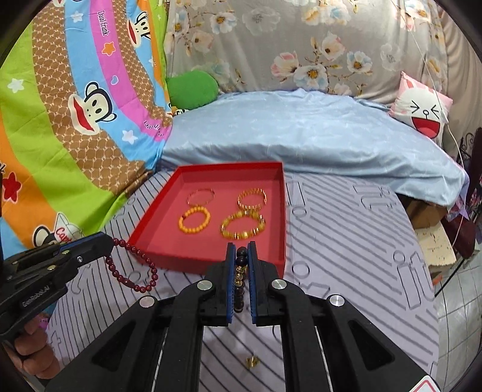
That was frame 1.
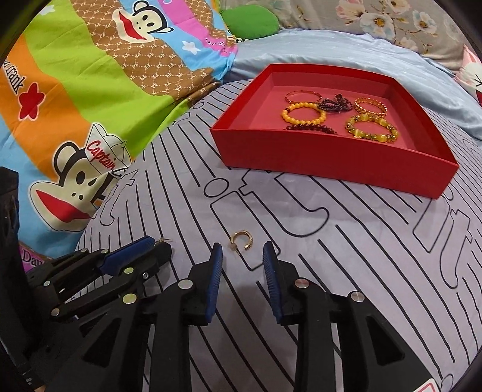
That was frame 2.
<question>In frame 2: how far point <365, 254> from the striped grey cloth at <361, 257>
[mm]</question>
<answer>Around 3 mm.</answer>
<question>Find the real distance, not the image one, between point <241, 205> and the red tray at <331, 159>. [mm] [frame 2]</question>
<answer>Around 89 mm.</answer>
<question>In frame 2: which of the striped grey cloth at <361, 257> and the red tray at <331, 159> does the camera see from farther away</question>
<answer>The red tray.</answer>
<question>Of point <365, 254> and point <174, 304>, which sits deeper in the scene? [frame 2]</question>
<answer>Point <365, 254>.</answer>
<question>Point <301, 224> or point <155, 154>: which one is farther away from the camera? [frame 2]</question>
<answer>Point <155, 154>.</answer>
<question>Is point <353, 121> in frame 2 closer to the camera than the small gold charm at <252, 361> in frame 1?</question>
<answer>No.</answer>
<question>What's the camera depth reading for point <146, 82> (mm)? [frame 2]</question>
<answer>Around 327 mm.</answer>
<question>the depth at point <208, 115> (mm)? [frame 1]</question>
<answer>Around 808 mm.</answer>
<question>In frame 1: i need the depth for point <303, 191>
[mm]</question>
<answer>Around 373 mm.</answer>
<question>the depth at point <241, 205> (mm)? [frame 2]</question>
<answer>Around 169 mm.</answer>
